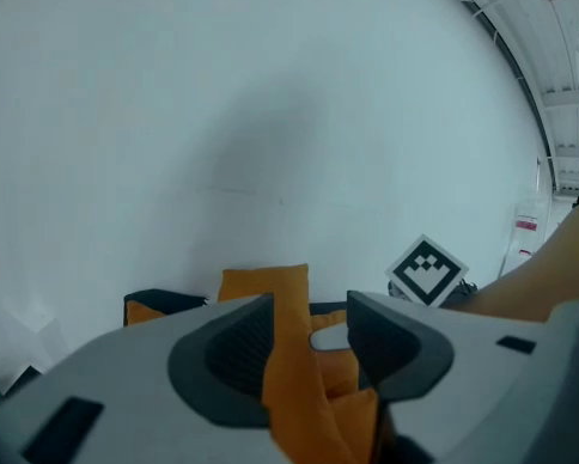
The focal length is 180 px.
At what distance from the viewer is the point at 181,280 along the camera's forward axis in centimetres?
44.2

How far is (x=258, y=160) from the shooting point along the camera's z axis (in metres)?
0.409

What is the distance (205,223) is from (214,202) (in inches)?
2.16

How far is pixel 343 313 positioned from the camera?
0.432 meters

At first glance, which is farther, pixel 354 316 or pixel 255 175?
pixel 255 175

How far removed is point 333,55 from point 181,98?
0.433m

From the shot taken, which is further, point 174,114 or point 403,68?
point 403,68

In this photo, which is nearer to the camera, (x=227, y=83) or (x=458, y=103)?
(x=227, y=83)

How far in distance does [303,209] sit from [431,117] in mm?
609

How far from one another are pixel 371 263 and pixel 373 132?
416mm

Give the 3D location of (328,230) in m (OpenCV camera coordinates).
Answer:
(0.107, -0.004, 0.491)

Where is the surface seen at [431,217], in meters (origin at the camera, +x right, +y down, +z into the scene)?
(0.539, -0.042, 0.569)

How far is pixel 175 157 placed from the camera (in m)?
0.368

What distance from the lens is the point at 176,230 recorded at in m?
0.411

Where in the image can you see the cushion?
(296,401)

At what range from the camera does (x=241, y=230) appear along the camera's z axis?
444mm

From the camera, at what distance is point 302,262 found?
19.68 inches

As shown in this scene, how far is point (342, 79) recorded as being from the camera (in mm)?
386
